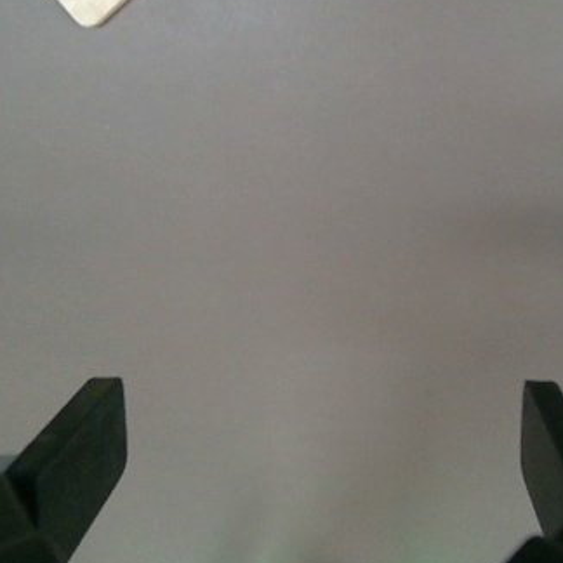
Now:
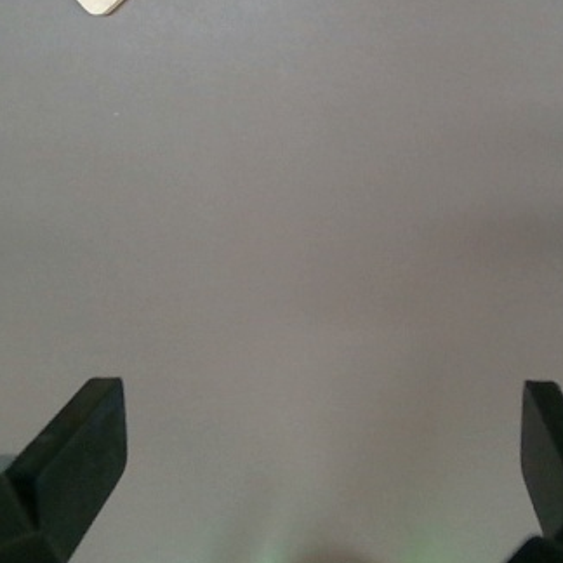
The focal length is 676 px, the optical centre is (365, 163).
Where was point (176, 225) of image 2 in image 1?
[168, 240]
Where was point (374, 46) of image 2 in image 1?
[371, 59]
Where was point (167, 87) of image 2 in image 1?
[159, 100]
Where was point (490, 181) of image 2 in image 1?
[489, 198]
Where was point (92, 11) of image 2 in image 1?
[83, 22]
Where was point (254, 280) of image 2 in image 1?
[247, 297]
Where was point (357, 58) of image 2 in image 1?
[353, 72]
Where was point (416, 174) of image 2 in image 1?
[413, 191]
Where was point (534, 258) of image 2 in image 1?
[532, 276]
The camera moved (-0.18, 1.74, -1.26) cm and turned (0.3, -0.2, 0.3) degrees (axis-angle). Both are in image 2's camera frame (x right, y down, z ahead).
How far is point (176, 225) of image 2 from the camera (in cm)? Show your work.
Match in image 1: (168, 240)
Lens distortion: small
Corrected for the turn = (168, 240) rotated by (-0.3, 0.2, -0.3) degrees = (171, 245)
Shift in y = 245 - 225 = 20 px
Pixels from centre = 245 - 163 = 82 px
Depth = (focal length * move down - pixels from centre * move ahead) / shift = (676 * 1.74 - 82 * (-1.26)) / 20 = (1176.24 - (-103.32)) / 20 = 1279.56 / 20 = 64.0 cm
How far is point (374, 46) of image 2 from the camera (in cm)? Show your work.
Match in image 1: (371, 59)
Lens distortion: small
Corrected for the turn = (371, 59) rotated by (-0.3, 0.2, -0.3) degrees = (373, 63)
Shift in y = 63 - 46 = 17 px
Pixels from centre = 63 - 163 = -100 px
Depth = (focal length * move down - pixels from centre * move ahead) / shift = (676 * 1.74 - (-100) * (-1.26)) / 17 = (1176.24 - 126) / 17 = 1050.24 / 17 = 61.8 cm
